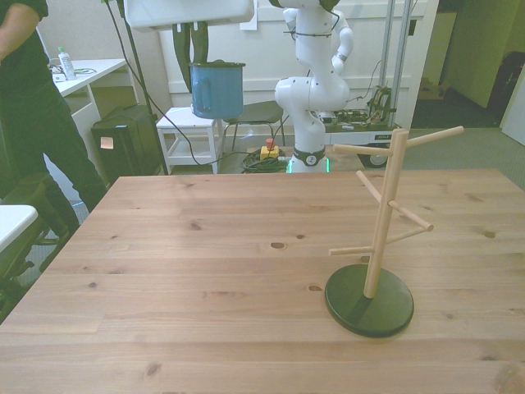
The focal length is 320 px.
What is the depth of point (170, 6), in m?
0.481
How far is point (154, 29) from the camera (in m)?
0.523
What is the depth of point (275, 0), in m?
0.884
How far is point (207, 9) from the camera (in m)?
0.469
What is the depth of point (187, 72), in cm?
50.4
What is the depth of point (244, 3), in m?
0.456
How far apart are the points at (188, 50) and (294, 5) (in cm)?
52.0
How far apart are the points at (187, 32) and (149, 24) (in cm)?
5.9
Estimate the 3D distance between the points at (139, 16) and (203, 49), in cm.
10.7
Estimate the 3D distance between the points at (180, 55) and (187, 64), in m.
0.017
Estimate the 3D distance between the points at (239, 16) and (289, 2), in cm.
49.3
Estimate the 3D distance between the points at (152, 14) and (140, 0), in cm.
2.8
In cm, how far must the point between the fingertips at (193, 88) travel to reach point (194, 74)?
2.4
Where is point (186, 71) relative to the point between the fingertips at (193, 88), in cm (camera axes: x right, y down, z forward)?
-0.7, -2.1, -1.5
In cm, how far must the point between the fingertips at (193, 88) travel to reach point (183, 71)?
2.9
